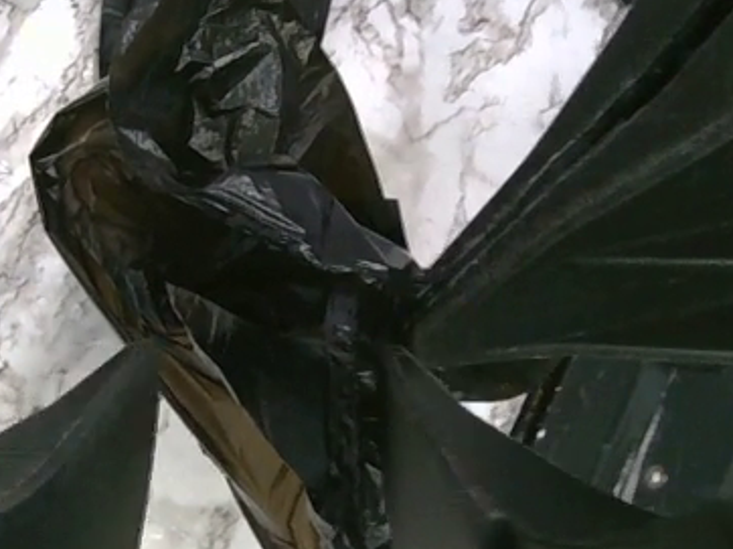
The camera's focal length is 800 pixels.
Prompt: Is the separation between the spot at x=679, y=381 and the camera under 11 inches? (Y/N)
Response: N

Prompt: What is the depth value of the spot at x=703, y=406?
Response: 18.4 inches

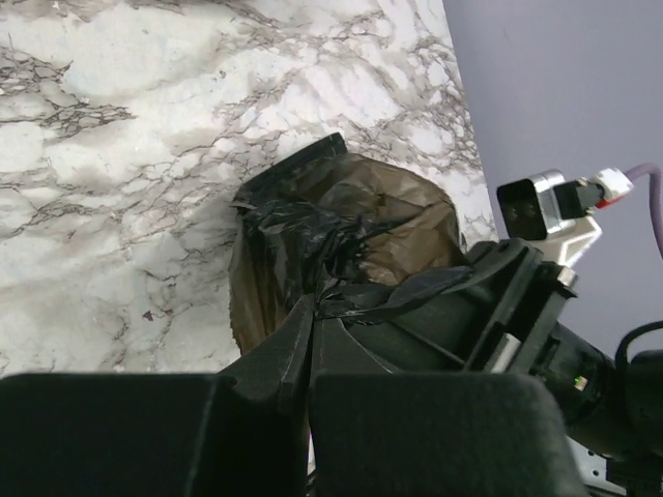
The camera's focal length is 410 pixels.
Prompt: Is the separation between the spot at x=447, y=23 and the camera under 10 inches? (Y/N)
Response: N

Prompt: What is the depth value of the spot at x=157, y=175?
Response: 13.9 inches

